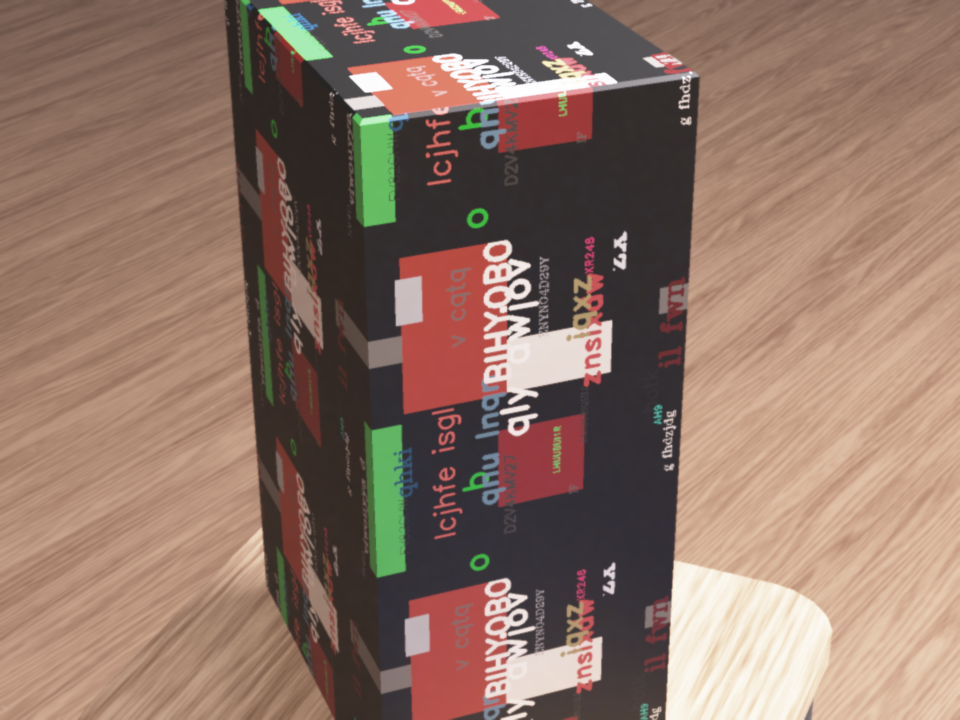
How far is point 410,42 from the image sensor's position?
357mm

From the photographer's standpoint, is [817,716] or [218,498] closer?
[817,716]

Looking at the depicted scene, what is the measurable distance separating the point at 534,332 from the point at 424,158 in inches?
1.74

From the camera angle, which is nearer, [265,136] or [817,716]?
[265,136]

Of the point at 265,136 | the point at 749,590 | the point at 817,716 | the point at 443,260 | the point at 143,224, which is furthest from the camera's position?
the point at 143,224

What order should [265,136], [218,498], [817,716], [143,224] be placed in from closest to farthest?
[265,136]
[817,716]
[218,498]
[143,224]

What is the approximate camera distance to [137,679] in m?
0.438

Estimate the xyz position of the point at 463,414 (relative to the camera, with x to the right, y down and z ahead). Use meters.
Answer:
(-0.003, 0.010, 0.355)

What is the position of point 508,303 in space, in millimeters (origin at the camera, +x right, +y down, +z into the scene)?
(5, -11, 348)

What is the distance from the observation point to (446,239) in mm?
336

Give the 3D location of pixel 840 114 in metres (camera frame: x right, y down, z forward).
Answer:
(0.270, -0.184, 1.396)

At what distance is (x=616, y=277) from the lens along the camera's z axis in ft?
1.162

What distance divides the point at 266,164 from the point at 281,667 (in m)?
0.125

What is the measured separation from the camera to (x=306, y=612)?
431 mm

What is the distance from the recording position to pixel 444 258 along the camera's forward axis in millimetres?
338

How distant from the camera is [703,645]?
1.470 ft

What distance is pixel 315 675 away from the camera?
43.4cm

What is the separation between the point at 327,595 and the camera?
407mm

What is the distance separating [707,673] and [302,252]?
0.479 ft

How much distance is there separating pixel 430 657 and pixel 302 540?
5.6 centimetres

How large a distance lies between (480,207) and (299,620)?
0.143 metres

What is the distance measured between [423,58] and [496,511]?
90 mm
